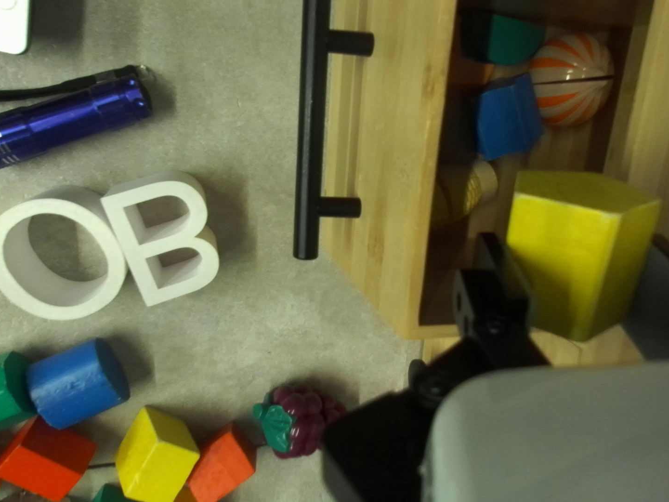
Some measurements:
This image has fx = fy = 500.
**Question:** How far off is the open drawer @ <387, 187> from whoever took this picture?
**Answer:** ~210 mm

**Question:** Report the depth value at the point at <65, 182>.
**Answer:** ~289 mm

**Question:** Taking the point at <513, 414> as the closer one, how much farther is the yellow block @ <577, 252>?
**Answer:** ~60 mm

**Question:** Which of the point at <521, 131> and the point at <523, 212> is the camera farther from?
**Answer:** The point at <521, 131>

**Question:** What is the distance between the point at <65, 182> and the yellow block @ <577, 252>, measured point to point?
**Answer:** ~272 mm

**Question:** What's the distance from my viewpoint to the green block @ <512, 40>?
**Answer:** ~286 mm

